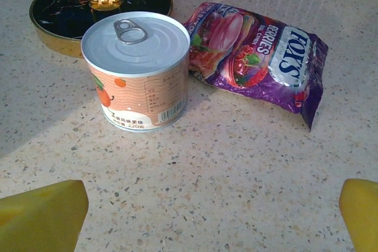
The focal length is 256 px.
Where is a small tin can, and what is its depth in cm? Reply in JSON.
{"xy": [138, 70], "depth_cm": 16.3}
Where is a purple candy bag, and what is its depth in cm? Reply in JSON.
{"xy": [260, 57], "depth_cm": 22.7}
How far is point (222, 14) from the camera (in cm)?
27.8
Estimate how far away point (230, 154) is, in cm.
19.6
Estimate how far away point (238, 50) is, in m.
0.239
